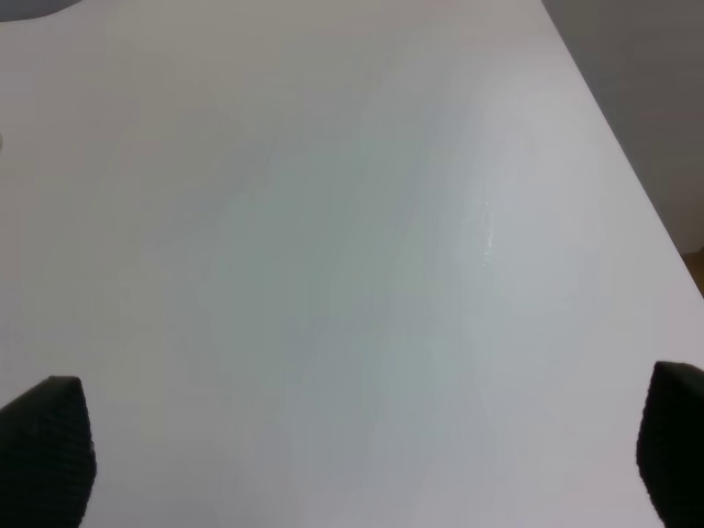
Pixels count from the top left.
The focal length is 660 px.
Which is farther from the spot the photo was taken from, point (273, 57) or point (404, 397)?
point (273, 57)
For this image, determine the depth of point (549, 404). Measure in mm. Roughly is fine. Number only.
349
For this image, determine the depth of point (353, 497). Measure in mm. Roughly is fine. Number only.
320
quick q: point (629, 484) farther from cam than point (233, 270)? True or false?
false
